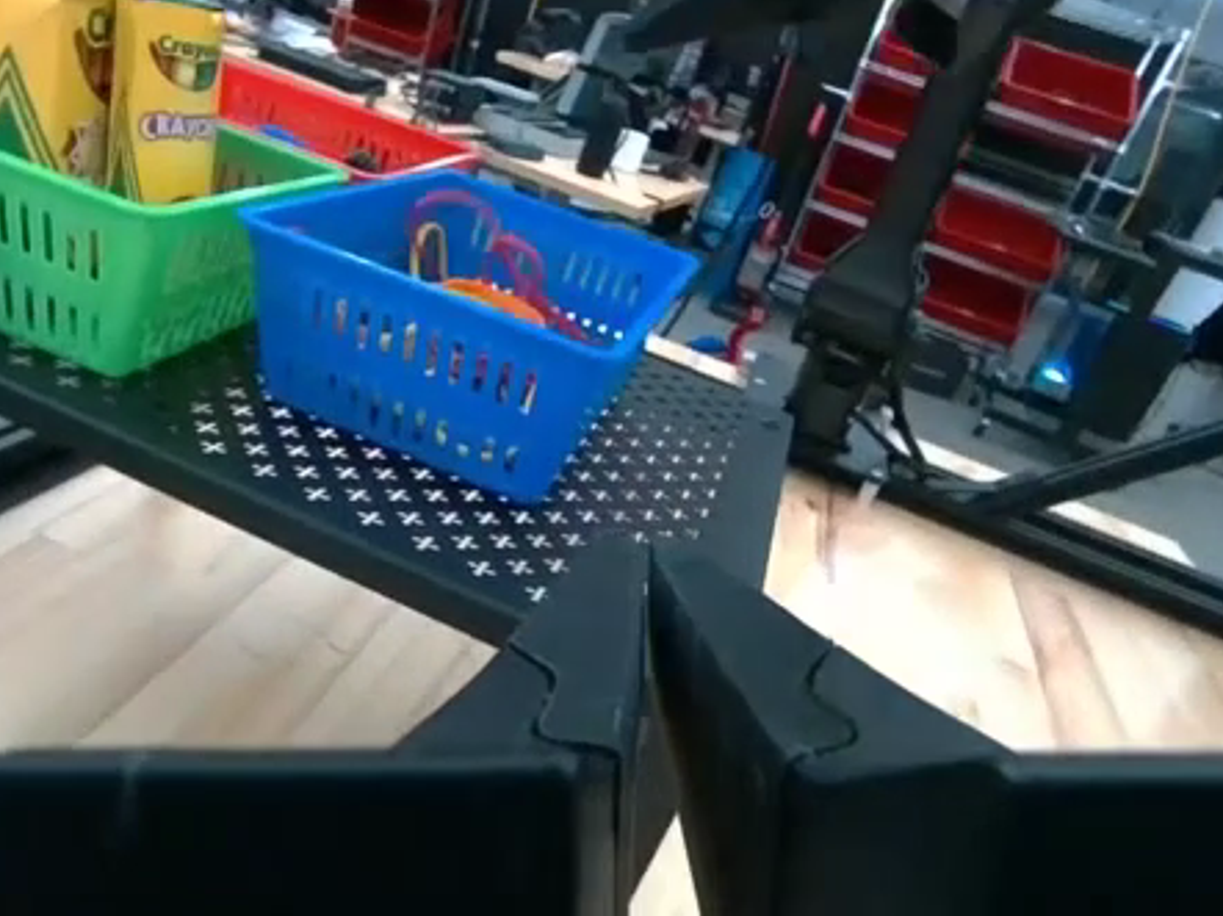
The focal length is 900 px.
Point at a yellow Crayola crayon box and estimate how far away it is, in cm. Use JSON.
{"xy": [167, 20], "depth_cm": 25.0}
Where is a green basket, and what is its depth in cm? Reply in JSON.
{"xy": [106, 278], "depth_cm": 23.3}
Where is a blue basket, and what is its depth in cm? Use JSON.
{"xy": [469, 388], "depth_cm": 24.3}
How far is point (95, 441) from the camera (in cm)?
23.6
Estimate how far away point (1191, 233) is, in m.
3.585
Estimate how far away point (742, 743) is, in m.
0.068
